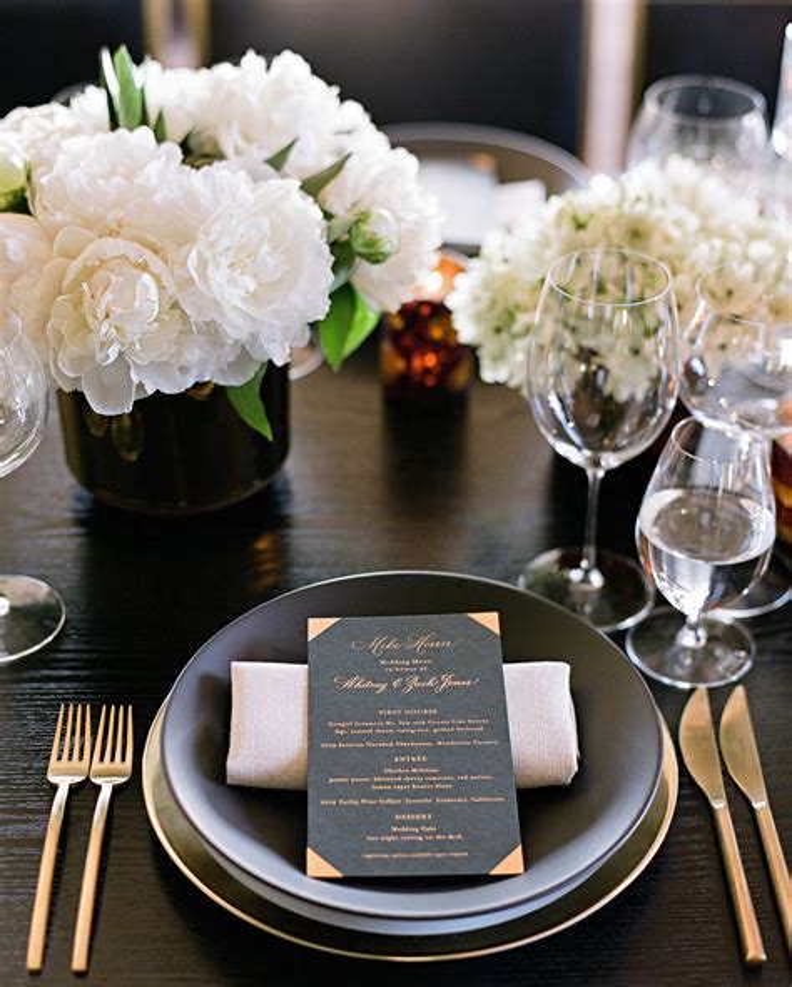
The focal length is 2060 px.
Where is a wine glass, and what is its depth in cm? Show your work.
Pixel: (600, 406)
Edges: (590, 620), (610, 249)
Apparent size = sqrt((610 - 590)^2 + (620 - 249)^2) = 372 px
True size: about 22.0 cm
Depth = focal length * true size / apparent size = 2060 * 22.0 / 372 = 121.8 cm
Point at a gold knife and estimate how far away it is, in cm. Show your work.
Pixel: (714, 792)
Edges: (690, 698), (757, 966)
Apparent size = sqrt((757 - 690)^2 + (966 - 698)^2) = 276 px
True size: about 15.0 cm
Depth = focal length * true size / apparent size = 2060 * 15.0 / 276 = 112.0 cm
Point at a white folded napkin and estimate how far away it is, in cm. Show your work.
Pixel: (286, 725)
Edges: (233, 725), (573, 722)
Apparent size = sqrt((573 - 233)^2 + (725 - 722)^2) = 340 px
True size: about 18.1 cm
Depth = focal length * true size / apparent size = 2060 * 18.1 / 340 = 109.7 cm
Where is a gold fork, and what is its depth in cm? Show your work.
Pixel: (60, 777)
Edges: (30, 971), (77, 703)
Apparent size = sqrt((77 - 30)^2 + (971 - 703)^2) = 272 px
True size: about 14.7 cm
Depth = focal length * true size / apparent size = 2060 * 14.7 / 272 = 111.3 cm
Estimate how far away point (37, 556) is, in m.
1.279
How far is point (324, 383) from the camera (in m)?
1.471
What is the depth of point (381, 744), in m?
1.081
